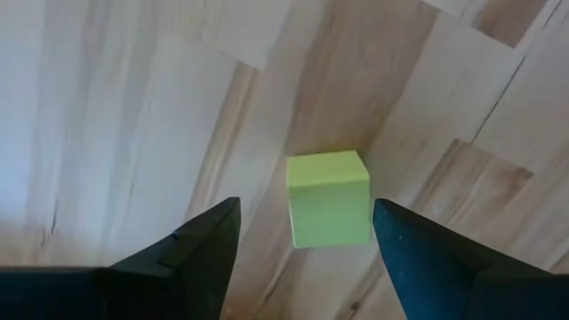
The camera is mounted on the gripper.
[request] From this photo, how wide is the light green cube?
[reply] 3.1 cm
